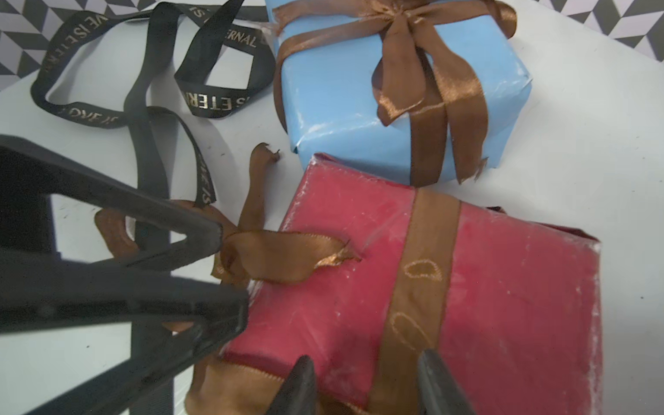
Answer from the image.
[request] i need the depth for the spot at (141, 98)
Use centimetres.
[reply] 27.9
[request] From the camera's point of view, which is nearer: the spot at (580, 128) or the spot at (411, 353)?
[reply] spot at (411, 353)
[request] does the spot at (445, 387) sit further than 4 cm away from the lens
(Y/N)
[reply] Y
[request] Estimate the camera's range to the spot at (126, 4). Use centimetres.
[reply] 35.2
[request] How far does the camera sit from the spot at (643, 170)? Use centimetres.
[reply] 21.5
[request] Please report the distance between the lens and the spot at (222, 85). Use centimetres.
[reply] 28.2
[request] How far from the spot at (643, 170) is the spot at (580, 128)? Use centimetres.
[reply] 5.2
